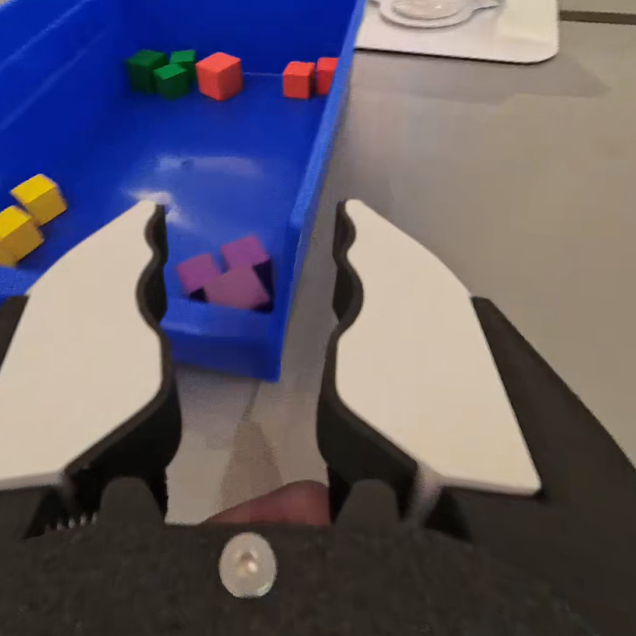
Going by depth from the camera, is point (53,365) the nearer one relative to point (168,119)?
yes
Going by depth from the camera, is point (401,150) the nearer one relative to point (101,369)?
no
Going by depth from the camera, is point (95,265) the nearer one relative to point (548,59)?
yes
